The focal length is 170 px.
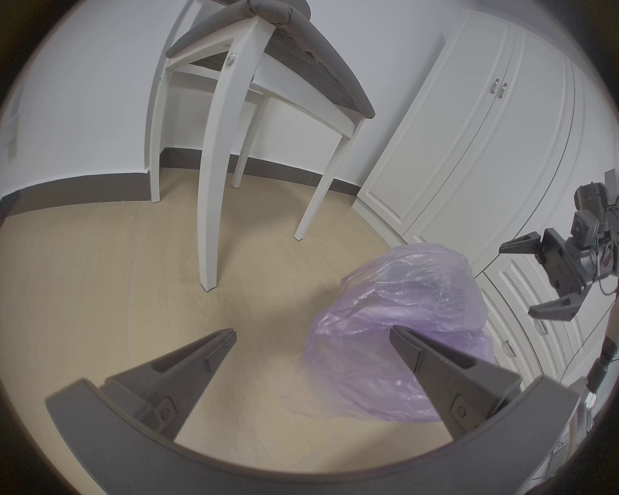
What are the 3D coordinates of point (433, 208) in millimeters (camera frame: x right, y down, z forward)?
(602, -193, 679)

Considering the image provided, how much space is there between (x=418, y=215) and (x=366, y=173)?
0.65 meters

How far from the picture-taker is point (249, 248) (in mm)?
448

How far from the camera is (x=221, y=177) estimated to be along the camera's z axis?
0.587 ft

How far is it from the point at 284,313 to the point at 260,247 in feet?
0.67

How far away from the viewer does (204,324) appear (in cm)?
26.0

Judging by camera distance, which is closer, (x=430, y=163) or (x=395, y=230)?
(x=430, y=163)

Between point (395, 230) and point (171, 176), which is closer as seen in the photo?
point (171, 176)

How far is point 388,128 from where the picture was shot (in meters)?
0.97

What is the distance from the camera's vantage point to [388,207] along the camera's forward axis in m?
0.87

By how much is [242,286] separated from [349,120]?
446 mm

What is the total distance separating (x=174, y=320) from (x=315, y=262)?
0.40 m

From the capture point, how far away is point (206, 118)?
1.681 feet

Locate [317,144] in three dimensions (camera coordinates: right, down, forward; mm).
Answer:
(52, -593, 859)

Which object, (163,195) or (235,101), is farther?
(163,195)

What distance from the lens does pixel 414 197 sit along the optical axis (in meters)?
0.75

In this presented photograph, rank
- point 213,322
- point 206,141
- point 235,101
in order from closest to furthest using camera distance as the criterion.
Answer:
point 235,101 → point 206,141 → point 213,322

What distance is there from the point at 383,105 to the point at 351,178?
0.56 m

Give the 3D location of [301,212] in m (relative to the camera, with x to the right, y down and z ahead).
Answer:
(-0.033, -0.154, 0.726)

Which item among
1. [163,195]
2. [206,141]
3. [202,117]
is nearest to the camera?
[206,141]

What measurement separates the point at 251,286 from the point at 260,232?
20.8cm

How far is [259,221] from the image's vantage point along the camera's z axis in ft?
1.83

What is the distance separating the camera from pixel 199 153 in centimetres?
60.1
